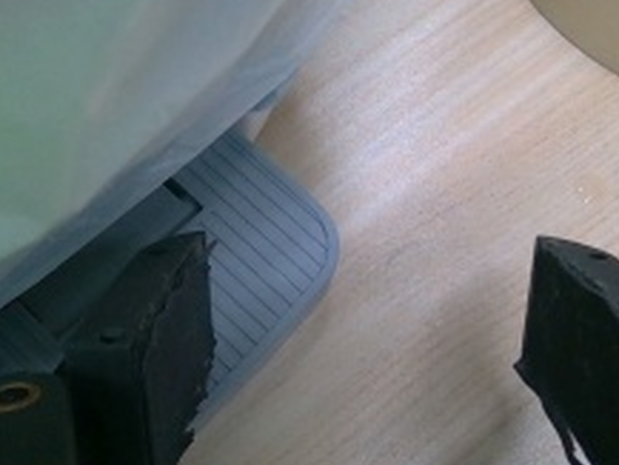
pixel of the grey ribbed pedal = (272, 241)
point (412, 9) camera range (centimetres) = 16.3
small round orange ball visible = no
